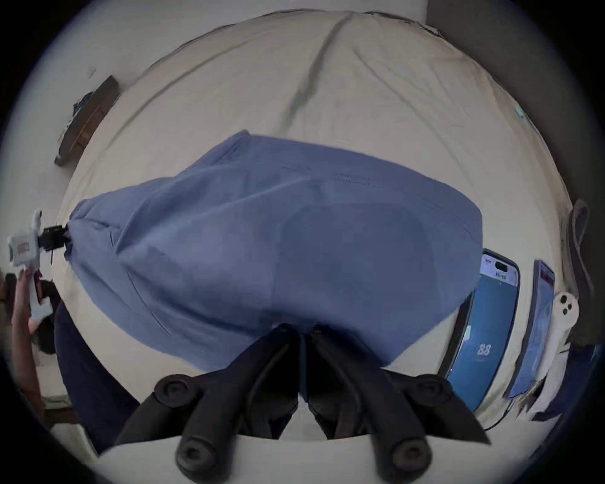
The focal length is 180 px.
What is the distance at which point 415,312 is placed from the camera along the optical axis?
98mm

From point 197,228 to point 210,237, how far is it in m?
0.02

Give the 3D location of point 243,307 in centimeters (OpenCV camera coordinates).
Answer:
(-4.0, 4.4, 11.2)

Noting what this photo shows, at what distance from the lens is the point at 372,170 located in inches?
4.72

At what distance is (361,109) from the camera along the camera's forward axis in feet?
0.44

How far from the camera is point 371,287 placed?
0.10 metres

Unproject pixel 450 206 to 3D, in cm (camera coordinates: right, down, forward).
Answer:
(11.8, -2.9, 11.0)

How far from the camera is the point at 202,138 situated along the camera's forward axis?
150 millimetres

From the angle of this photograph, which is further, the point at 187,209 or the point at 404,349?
the point at 187,209

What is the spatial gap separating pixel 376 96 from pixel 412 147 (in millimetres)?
77

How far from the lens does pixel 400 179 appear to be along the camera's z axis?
117 millimetres

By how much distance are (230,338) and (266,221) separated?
0.09m

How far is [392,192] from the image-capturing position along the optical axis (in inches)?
4.55

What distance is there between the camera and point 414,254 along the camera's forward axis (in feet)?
0.35

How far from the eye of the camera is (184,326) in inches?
4.41

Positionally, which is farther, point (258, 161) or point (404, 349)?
point (258, 161)

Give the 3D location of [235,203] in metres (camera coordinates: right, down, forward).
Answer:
(-0.049, -0.028, 0.123)

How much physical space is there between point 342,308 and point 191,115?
10.89 inches

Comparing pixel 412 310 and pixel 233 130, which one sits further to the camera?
pixel 233 130

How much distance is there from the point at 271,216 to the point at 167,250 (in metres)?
0.10

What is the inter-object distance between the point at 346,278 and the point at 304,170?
3.19 inches
